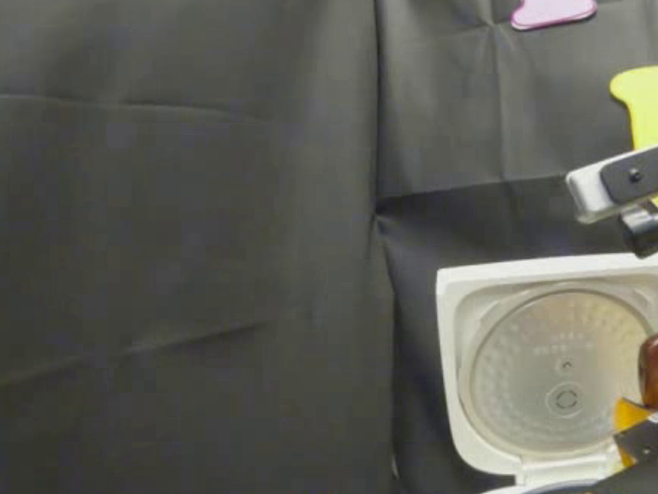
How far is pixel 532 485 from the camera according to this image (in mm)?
423

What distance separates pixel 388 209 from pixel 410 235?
0.09 m

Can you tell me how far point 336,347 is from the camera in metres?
0.94

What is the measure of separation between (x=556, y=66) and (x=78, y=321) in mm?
983

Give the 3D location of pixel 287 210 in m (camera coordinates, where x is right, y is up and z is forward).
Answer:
(-0.079, 0.076, 0.910)

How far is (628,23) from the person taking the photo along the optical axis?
747 millimetres

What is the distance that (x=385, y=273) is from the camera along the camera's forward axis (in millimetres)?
1053

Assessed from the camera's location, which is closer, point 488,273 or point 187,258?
point 488,273

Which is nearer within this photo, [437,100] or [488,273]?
[488,273]

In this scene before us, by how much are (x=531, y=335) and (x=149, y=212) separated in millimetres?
588

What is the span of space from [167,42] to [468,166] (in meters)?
0.65

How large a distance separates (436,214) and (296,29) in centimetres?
54.9

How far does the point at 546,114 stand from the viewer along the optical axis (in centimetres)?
85.8

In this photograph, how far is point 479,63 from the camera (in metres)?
0.96

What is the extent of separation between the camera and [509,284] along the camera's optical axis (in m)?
0.43

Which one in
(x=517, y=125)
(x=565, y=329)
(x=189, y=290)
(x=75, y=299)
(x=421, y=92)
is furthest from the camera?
(x=421, y=92)

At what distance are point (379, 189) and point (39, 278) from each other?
735mm

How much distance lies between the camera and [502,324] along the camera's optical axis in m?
0.44

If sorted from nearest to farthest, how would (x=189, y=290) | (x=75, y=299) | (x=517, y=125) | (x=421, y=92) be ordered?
1. (x=75, y=299)
2. (x=189, y=290)
3. (x=517, y=125)
4. (x=421, y=92)

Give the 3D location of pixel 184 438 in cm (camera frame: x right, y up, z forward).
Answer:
(-24.7, -33.3, 70.9)

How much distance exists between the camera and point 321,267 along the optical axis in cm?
94.0

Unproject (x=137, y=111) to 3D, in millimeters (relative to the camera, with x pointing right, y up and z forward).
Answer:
(-323, 249, 732)

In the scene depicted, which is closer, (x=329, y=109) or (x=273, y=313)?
(x=273, y=313)
